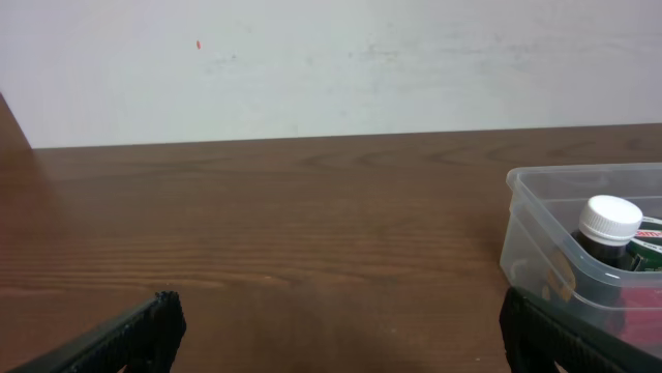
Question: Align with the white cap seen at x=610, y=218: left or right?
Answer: Right for the white cap seen at x=610, y=218.

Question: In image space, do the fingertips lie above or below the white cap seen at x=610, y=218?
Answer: The fingertips appear below the white cap seen at x=610, y=218 in the frame.

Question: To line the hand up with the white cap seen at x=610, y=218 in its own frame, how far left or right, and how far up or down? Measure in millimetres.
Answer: It's 173 mm right and 36 mm down.

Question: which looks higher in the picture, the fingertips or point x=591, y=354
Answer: The fingertips are higher in the picture.

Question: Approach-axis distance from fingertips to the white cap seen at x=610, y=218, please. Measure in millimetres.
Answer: 107 mm forward.

